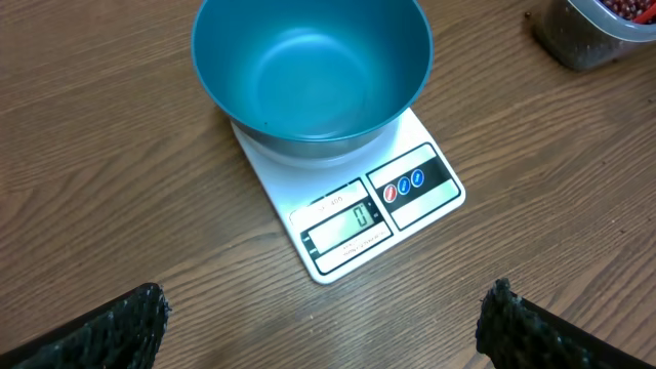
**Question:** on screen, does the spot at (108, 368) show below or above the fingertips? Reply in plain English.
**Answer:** In the shot, the spot at (108, 368) is below the fingertips.

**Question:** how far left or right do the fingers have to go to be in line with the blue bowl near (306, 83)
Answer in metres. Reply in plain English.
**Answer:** The lateral offset of the blue bowl near (306, 83) from the gripper fingertips is 0.02 m left.

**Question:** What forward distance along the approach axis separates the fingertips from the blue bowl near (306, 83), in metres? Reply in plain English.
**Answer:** Ignoring sideways offset, the blue bowl near (306, 83) is ahead of the fingertips along the gripper's axis by 0.23 m.

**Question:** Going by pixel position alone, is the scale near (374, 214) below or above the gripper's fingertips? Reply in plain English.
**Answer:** In the photo, the scale near (374, 214) is above the gripper's fingertips.

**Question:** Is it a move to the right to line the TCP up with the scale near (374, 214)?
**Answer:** Yes.

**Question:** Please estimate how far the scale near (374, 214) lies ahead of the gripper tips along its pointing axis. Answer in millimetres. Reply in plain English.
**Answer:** Along where the gripper points, the separation between its tips and the scale near (374, 214) is 165 mm.

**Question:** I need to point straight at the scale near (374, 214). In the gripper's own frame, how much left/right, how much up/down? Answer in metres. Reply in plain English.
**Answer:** The in-plane displacement from the gripper axis to the scale near (374, 214) amounts to 0.04 m right and 0.07 m down.

